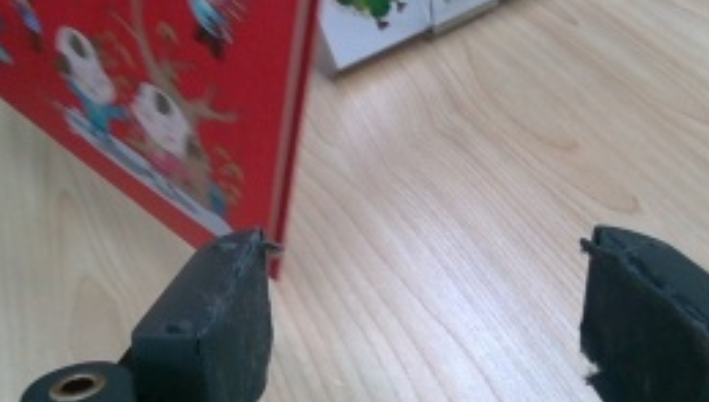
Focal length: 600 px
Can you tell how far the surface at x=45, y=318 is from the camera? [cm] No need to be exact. 26
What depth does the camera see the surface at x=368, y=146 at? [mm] 296
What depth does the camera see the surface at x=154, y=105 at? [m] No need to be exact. 0.24
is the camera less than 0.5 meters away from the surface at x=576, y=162 Yes.
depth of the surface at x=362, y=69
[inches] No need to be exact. 13
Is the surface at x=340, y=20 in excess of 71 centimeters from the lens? No.
